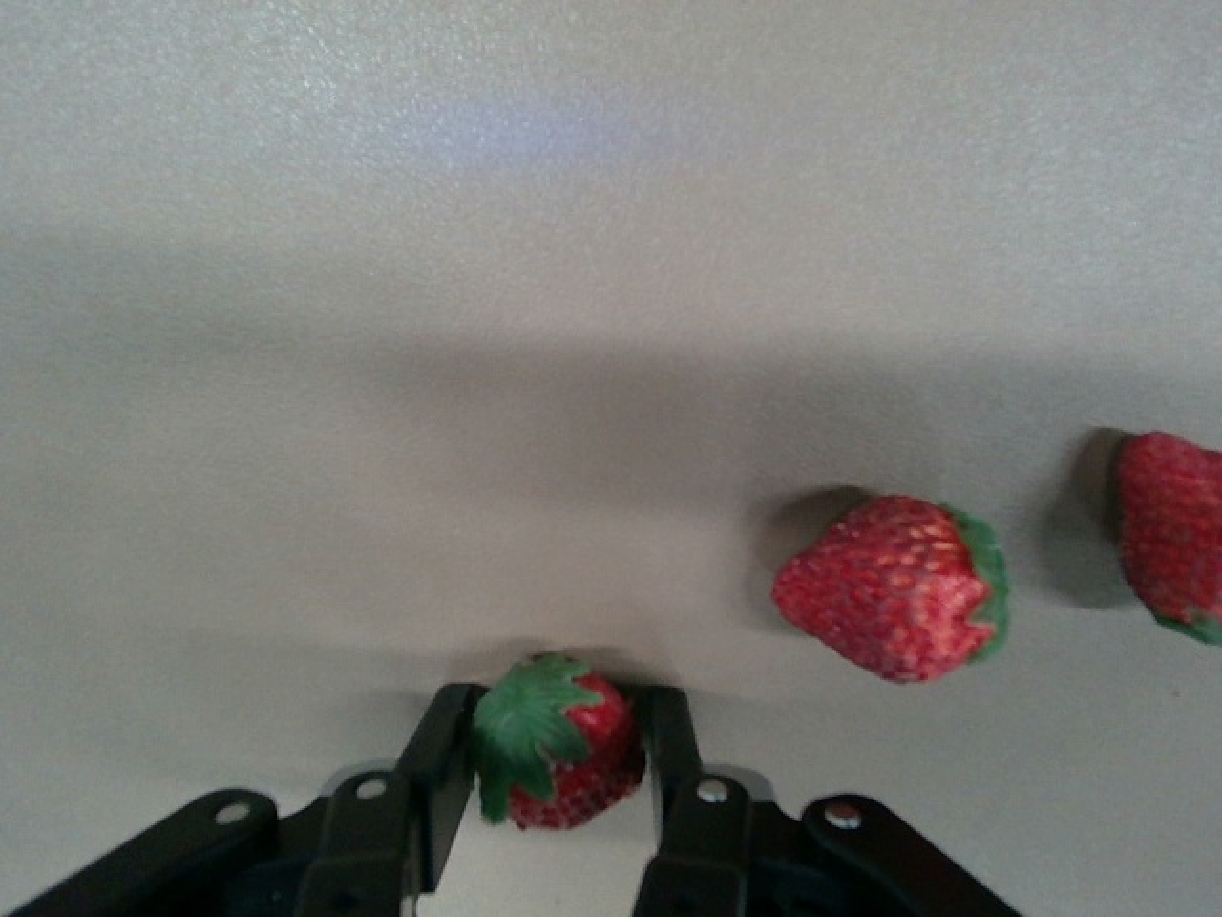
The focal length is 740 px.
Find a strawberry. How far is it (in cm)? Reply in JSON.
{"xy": [902, 591], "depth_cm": 11.9}
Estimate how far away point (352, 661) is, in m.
0.152
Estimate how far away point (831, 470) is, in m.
0.140
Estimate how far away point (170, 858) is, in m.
0.097
